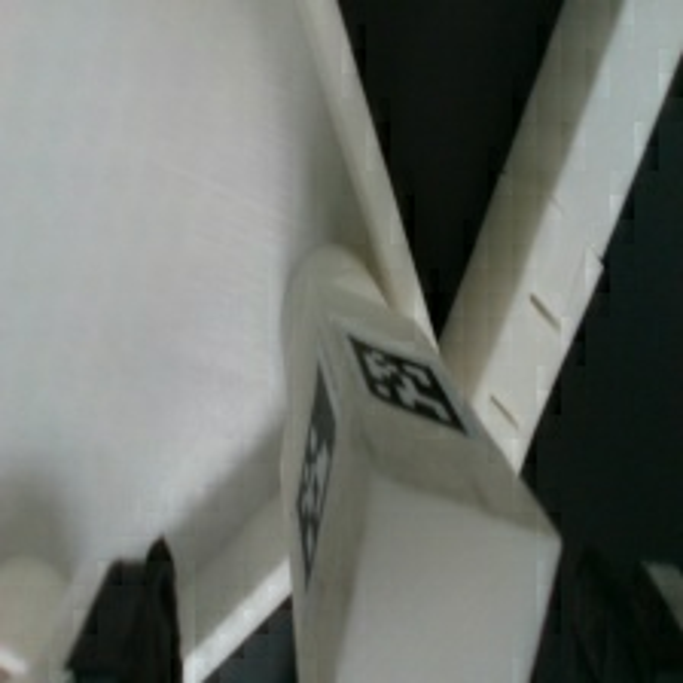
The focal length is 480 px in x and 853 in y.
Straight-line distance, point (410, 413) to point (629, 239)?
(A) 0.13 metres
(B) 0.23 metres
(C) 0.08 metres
A
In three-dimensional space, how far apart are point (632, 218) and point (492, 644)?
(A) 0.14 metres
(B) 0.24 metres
A
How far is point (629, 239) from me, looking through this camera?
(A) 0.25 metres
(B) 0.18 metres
B
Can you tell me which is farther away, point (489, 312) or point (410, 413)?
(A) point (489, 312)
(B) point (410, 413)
A
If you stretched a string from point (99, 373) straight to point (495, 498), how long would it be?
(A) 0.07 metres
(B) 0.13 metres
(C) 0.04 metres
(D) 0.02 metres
B
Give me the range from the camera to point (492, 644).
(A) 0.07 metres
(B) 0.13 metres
A
